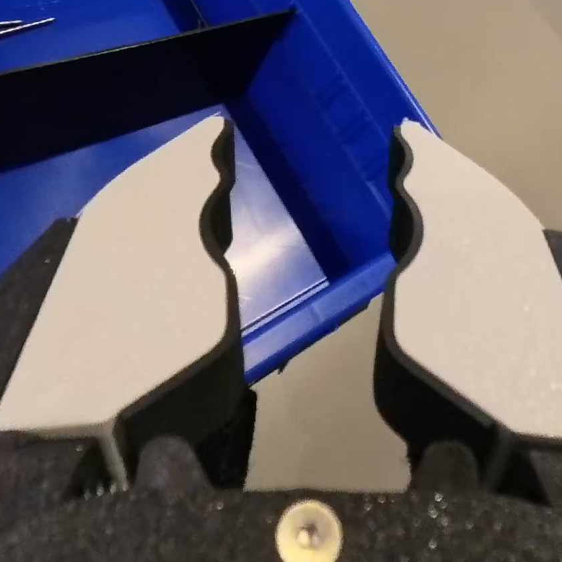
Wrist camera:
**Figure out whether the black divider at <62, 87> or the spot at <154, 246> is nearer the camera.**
the spot at <154, 246>

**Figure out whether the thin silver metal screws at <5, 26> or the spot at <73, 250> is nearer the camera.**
the spot at <73, 250>

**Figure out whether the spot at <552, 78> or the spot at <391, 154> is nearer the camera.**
the spot at <391, 154>

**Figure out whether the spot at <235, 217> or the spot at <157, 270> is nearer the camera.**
the spot at <157, 270>

